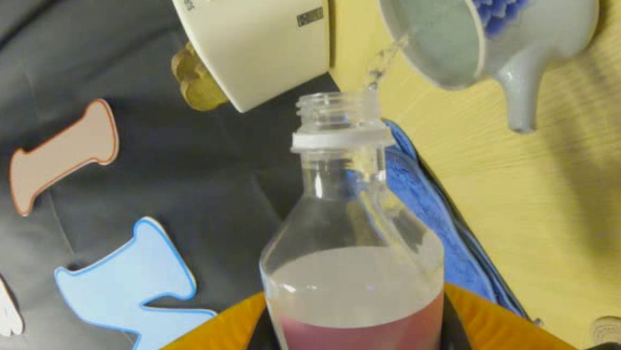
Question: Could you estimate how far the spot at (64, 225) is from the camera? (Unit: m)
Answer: 0.514 m

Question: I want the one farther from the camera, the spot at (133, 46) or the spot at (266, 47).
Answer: the spot at (133, 46)

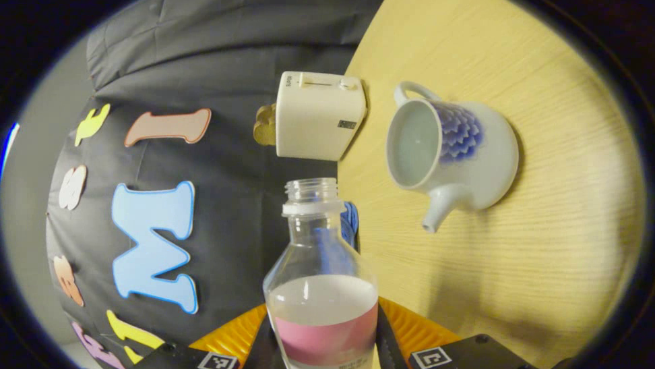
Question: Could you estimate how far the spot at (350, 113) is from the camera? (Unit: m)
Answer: 0.351 m

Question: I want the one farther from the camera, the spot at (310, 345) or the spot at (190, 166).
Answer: the spot at (190, 166)

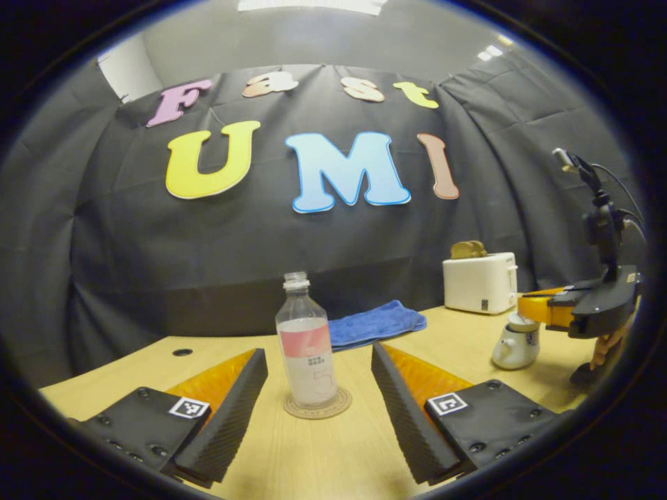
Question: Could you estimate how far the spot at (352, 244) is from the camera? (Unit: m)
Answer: 0.593 m

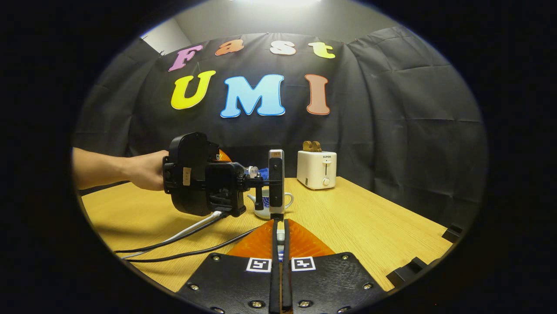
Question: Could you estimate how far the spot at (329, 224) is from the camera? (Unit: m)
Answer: 0.266 m

